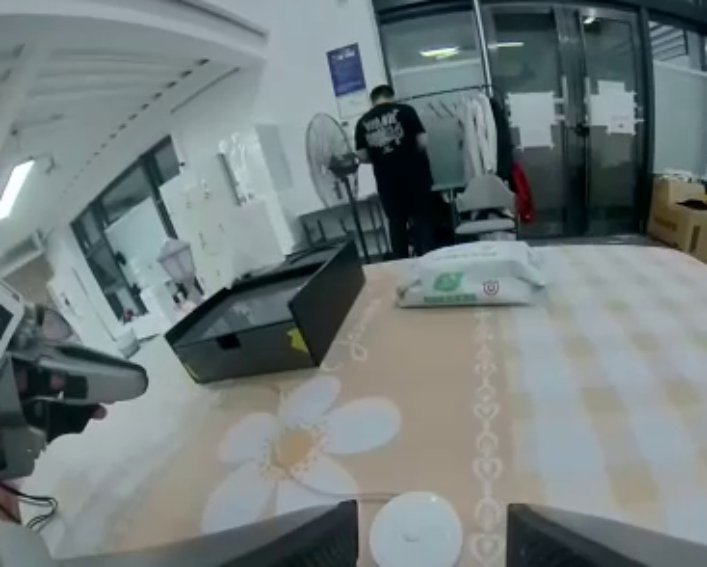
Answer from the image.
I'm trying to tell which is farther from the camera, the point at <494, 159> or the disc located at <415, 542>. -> point at <494, 159>
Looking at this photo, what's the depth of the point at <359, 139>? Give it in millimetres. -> 2279
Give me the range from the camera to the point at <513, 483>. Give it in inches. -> 5.0
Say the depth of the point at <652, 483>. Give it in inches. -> 3.3
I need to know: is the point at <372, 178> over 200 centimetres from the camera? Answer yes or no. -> yes
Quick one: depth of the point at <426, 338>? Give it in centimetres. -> 30.6
